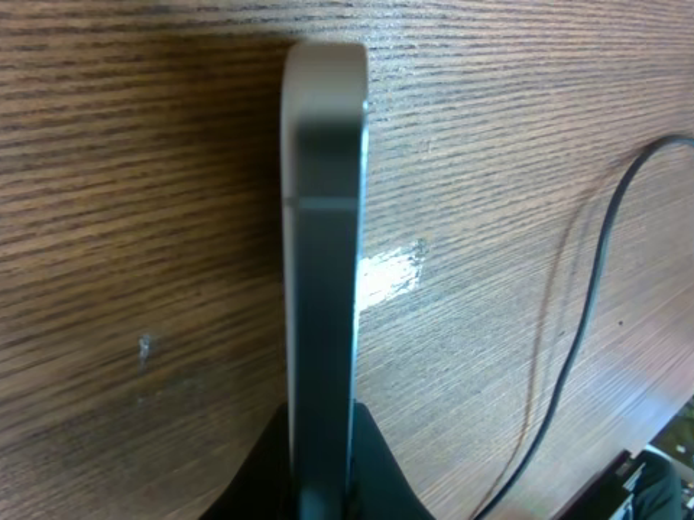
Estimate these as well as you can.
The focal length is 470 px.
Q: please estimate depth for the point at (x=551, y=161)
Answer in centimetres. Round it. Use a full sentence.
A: The z-distance from the camera to the point at (x=551, y=161) is 18 centimetres.
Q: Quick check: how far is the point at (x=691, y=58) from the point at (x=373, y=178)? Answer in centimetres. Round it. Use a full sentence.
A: The direct distance between the point at (x=691, y=58) and the point at (x=373, y=178) works out to 20 centimetres.
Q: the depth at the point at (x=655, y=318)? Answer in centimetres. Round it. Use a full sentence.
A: The camera sees the point at (x=655, y=318) at a depth of 37 centimetres.
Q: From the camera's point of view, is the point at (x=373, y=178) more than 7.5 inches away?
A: No.
